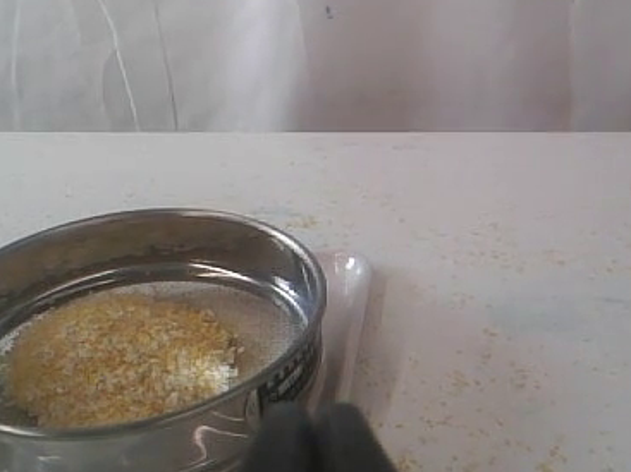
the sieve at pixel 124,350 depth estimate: 0.438 meters
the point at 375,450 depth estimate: 0.099 meters
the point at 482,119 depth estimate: 0.807 meters
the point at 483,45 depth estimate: 0.772 meters
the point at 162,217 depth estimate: 0.521 meters
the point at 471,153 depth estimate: 0.704 meters
